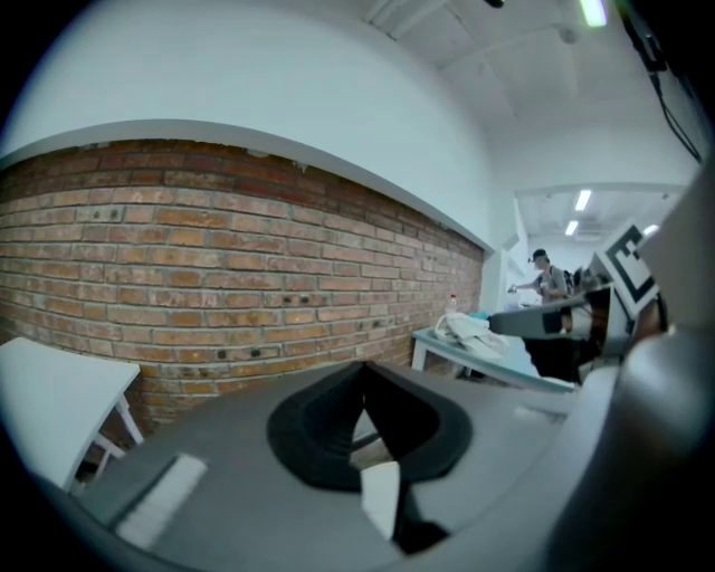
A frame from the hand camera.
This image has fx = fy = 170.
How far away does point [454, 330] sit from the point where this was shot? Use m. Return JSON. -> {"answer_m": 0.73}
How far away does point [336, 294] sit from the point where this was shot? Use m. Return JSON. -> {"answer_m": 0.63}
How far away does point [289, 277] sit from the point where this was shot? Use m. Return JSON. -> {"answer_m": 0.53}
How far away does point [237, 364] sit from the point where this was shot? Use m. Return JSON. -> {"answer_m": 0.44}
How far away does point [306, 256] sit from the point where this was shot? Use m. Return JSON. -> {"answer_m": 0.56}
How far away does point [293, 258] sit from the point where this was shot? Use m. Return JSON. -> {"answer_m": 0.53}
